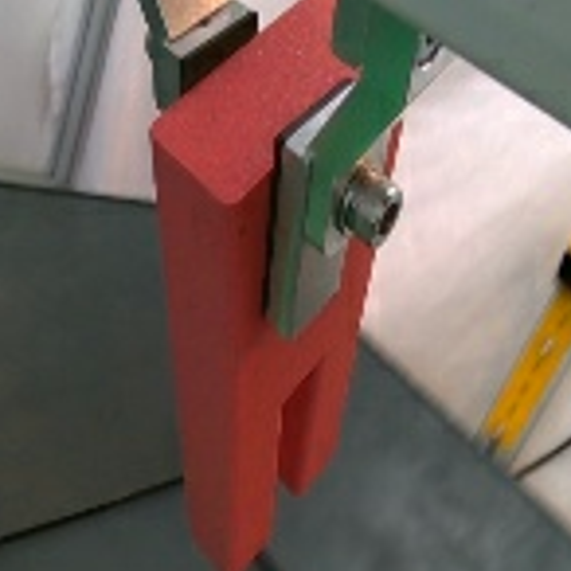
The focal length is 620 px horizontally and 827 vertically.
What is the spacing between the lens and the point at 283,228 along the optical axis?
12.8cm

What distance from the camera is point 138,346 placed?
56.8cm

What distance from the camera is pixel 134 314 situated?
569 millimetres

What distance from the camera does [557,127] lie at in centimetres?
67.3

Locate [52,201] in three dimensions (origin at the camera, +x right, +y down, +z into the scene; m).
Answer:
(-0.199, -0.054, 0.512)

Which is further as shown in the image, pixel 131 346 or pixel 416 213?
pixel 416 213

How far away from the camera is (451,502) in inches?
22.88

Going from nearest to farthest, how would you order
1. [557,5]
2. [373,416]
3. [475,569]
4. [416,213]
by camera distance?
[557,5]
[475,569]
[373,416]
[416,213]

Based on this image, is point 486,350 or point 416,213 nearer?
point 486,350

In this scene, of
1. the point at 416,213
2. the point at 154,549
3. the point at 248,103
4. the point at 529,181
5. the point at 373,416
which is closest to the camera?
the point at 248,103

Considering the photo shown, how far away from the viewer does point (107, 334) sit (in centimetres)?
53.9

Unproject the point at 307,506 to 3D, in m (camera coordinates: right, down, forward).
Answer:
(0.021, 0.161, 0.588)

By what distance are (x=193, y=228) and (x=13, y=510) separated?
39.2 cm

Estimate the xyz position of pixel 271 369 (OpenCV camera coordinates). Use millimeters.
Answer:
(-4, 17, 164)

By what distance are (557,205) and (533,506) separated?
231mm

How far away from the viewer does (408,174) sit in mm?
771

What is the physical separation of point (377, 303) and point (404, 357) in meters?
0.060

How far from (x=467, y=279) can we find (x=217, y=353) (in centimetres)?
59.5

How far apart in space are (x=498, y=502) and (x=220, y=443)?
18.71 inches

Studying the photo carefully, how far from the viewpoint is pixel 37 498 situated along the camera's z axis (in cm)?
46.0

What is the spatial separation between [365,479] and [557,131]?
13.06 inches

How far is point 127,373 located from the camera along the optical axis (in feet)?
1.812

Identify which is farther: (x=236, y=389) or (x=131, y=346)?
(x=131, y=346)
